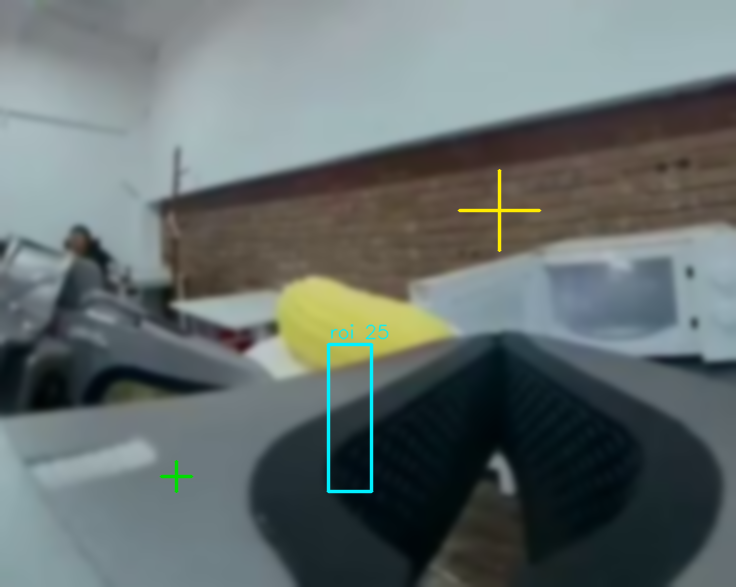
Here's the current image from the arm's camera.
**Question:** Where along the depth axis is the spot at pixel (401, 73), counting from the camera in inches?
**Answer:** The z-distance from the camera to the spot at pixel (401, 73) is 55.2 in.

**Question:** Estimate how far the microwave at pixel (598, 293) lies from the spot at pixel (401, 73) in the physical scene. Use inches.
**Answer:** The Euclidean distance from the spot at pixel (401, 73) to the microwave at pixel (598, 293) measures 46.2 in.

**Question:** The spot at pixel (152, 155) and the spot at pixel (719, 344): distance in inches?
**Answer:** The straight-line distance between the spot at pixel (152, 155) and the spot at pixel (719, 344) is 180.2 in.

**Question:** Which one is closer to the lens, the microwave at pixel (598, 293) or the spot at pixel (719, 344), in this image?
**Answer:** The nearer to the camera, of the microwave at pixel (598, 293) and the spot at pixel (719, 344), is the spot at pixel (719, 344).

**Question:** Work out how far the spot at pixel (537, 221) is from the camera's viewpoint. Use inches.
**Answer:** The camera sees the spot at pixel (537, 221) at a depth of 49.0 in.

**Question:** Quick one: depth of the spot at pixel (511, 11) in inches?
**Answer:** From the look of it, the spot at pixel (511, 11) is 39.7 in from the camera.

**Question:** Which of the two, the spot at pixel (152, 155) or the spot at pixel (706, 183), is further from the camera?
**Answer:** Checking the spot at pixel (152, 155) against the spot at pixel (706, 183), the farther from the camera turns out to be the spot at pixel (152, 155).

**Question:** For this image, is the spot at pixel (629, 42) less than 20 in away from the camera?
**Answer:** no

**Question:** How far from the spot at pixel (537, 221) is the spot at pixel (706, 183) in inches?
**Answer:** The distance separating the spot at pixel (706, 183) and the spot at pixel (537, 221) is roughly 23.0 in.

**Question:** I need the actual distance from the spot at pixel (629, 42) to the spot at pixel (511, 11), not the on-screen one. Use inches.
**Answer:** The actual distance between the spot at pixel (629, 42) and the spot at pixel (511, 11) is close to 17.7 in.

